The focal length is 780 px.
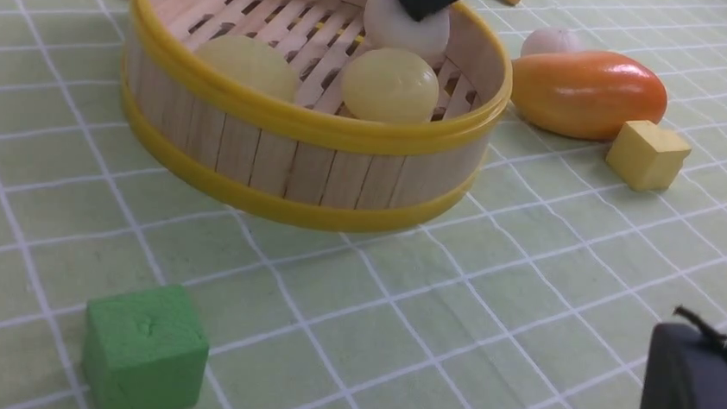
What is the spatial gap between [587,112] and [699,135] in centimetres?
14.9

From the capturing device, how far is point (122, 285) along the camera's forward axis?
1.127 ft

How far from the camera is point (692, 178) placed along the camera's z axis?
1.831 feet

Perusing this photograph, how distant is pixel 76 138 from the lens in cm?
40.7

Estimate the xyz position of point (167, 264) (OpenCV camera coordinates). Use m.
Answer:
(-0.088, 0.027, 0.359)

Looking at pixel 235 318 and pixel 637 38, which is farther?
pixel 637 38

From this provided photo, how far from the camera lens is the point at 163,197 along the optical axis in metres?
0.392

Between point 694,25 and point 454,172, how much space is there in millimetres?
537

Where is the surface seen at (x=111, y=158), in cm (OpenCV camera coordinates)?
(-12.7, -2.4, 40.4)

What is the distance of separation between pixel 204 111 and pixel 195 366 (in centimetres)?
13.6

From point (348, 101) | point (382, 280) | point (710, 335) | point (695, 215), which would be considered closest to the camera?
point (710, 335)

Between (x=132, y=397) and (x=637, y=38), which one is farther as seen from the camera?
(x=637, y=38)

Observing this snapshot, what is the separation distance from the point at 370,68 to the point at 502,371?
0.590 feet

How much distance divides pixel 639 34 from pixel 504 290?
45.8 centimetres

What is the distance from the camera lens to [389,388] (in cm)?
33.7

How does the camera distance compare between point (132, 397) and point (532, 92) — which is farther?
point (532, 92)

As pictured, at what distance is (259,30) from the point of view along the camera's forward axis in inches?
19.28

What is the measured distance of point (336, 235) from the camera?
40.4 cm

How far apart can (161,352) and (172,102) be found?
0.151 m

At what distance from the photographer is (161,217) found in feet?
1.249

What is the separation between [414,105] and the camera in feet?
1.407

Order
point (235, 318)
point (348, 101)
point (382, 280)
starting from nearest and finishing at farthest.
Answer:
1. point (235, 318)
2. point (382, 280)
3. point (348, 101)

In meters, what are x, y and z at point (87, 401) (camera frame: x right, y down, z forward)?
(-0.101, 0.073, 0.298)
